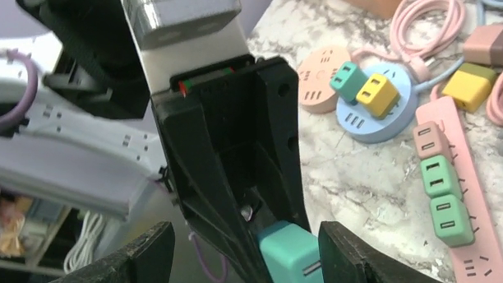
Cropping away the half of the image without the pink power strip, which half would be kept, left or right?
Right.
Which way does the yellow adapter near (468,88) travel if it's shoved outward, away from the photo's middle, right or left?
Right.
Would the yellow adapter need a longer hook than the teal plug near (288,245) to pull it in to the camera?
Yes.
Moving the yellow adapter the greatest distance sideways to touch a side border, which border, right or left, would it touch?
Left.
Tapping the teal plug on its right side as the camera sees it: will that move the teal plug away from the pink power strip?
Yes.
